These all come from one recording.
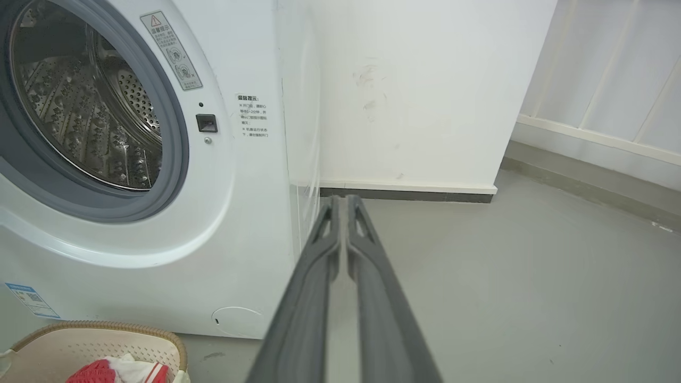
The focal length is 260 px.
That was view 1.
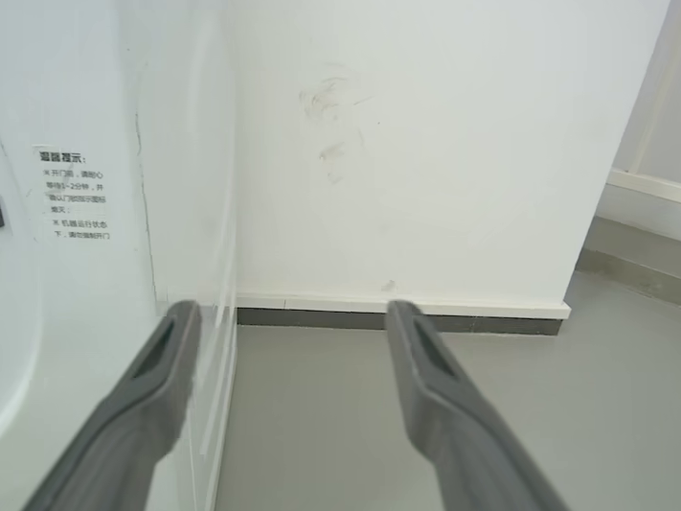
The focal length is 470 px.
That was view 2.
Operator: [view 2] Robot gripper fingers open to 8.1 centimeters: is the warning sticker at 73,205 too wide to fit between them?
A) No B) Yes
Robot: A
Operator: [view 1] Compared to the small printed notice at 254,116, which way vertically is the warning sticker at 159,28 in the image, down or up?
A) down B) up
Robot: B
